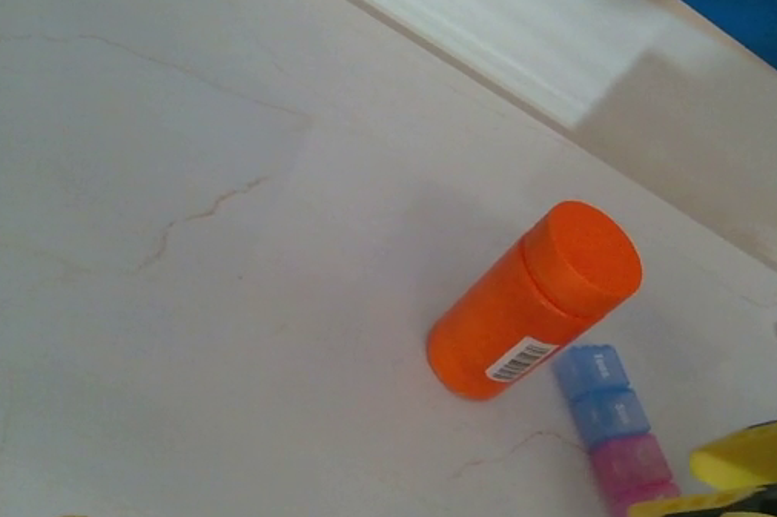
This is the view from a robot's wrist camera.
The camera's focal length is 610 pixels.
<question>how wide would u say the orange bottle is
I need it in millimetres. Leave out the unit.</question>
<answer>47</answer>
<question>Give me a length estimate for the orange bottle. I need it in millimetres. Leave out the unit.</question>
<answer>116</answer>
